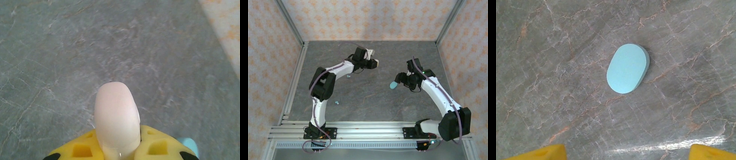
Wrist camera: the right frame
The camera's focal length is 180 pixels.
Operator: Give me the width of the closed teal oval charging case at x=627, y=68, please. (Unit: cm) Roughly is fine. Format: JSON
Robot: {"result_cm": 4}
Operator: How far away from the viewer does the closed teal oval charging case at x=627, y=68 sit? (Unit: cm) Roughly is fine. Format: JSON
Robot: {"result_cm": 20}
